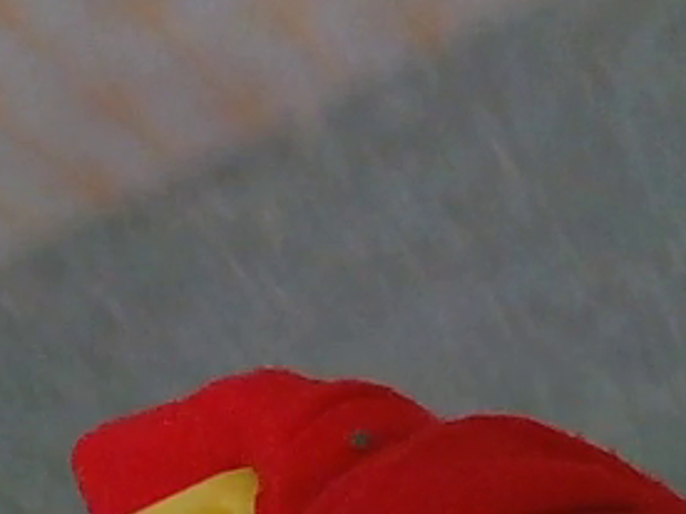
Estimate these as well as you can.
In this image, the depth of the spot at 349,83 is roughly 698 millimeters.
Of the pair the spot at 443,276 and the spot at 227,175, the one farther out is the spot at 227,175.
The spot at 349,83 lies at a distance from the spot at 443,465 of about 636 millimeters.
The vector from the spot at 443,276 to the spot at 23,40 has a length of 310 millimeters.
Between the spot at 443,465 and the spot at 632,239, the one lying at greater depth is the spot at 632,239.
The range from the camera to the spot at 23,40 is 617 millimeters.
